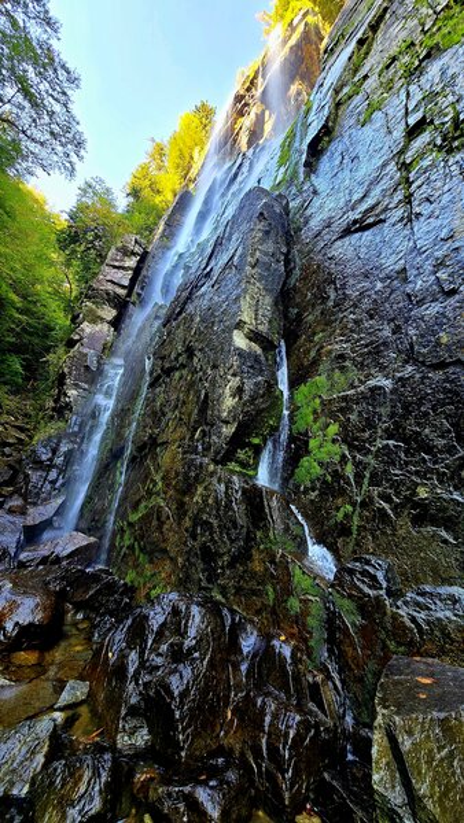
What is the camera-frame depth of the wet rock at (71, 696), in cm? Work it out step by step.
Edge pixels: (79, 680), (62, 710)
Actual span parallel to the image plane: about 35.4 cm
Span in the image = sqrt((79 - 62)^2 + (710 - 680)^2) = 34 px
Focal length: about 360 px
Depth = focal length * actual span / span in the image = 360 * 35.4 / 34 = 374.8 cm
